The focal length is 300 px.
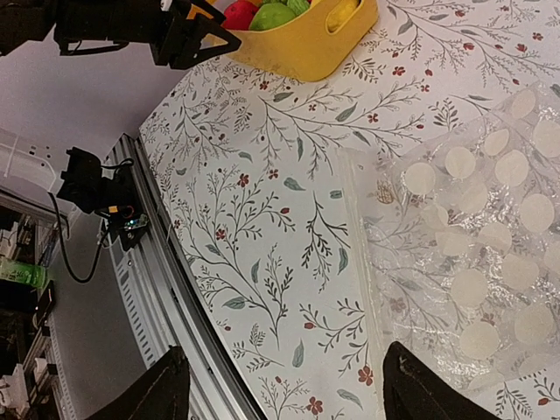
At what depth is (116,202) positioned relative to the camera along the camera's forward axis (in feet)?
1.548

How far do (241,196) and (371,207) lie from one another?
171 millimetres

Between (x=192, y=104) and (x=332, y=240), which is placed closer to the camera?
(x=332, y=240)

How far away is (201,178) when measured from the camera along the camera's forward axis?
43.6 cm

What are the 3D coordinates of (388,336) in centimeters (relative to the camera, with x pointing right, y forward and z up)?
(9.9, 24.7, -11.8)

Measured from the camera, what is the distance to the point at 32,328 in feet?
1.891

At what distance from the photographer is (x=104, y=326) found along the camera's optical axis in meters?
0.452

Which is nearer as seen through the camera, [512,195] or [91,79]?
[512,195]

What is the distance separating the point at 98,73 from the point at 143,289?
17.93 inches

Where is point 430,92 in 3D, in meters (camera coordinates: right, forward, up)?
(0.174, 0.301, 0.135)

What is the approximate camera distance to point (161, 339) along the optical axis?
0.375 meters

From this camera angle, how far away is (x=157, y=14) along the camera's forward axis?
0.799ft

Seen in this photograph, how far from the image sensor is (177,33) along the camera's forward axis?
25.2 cm

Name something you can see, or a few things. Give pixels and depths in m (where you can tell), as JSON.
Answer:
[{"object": "clear dotted bag", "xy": [472, 254]}, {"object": "desk", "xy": [289, 219], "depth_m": 0.339}]

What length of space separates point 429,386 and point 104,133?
0.754 m

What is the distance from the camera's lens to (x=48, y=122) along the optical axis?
1.671 ft

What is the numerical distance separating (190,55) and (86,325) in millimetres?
542
